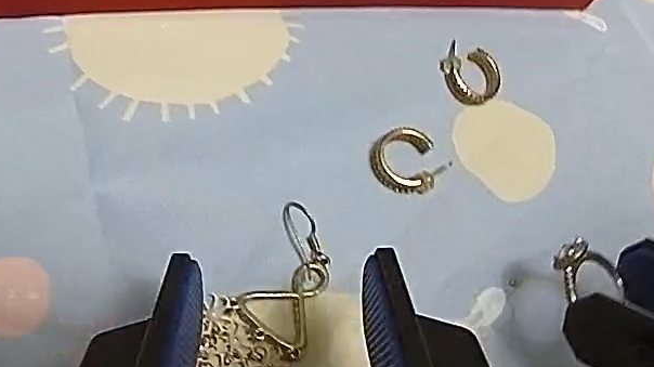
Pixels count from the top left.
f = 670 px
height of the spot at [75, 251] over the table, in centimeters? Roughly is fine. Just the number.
0
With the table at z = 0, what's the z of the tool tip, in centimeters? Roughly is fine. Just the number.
2
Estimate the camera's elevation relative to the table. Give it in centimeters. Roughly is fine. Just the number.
14
